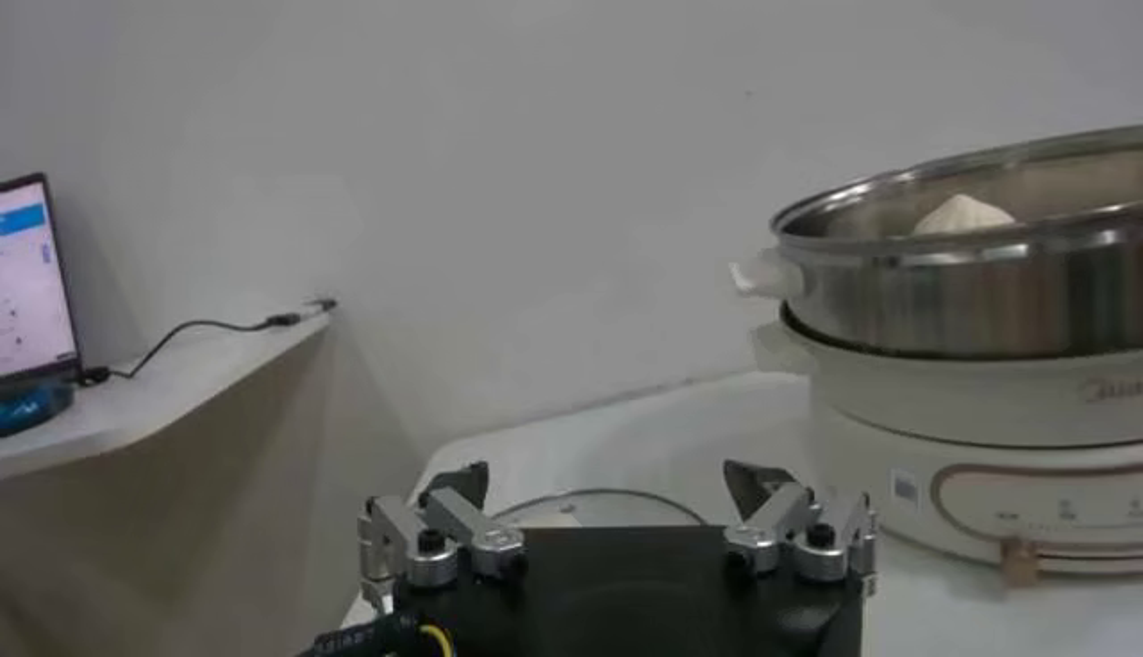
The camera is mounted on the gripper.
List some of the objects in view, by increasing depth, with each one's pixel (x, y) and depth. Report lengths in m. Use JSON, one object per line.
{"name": "white electric steamer pot", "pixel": [984, 390], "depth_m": 0.319}
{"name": "black cable", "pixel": [95, 375], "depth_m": 0.635}

